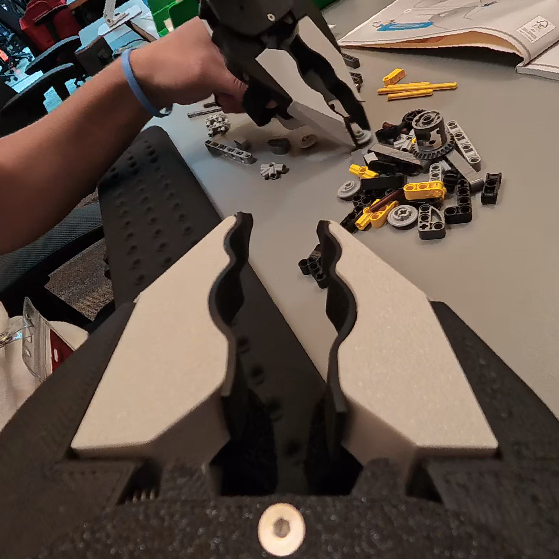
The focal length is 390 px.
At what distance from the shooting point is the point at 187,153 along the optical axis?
438mm

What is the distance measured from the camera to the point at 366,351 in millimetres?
81

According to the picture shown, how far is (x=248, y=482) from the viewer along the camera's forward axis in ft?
0.541

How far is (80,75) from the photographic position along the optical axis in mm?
1064

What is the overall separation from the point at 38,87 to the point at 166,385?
1.326m

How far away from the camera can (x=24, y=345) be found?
0.255 metres

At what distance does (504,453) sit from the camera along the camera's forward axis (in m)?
0.062

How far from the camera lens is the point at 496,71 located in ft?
1.002

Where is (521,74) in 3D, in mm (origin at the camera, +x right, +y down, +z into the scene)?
(190, -162, 291)

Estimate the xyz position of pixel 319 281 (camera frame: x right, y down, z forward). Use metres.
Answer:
(0.025, 0.000, 0.234)

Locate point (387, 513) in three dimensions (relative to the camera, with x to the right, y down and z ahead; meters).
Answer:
(0.014, 0.031, 0.052)

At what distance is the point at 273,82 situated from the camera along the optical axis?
0.281 metres

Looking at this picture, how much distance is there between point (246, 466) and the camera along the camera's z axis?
0.169 meters
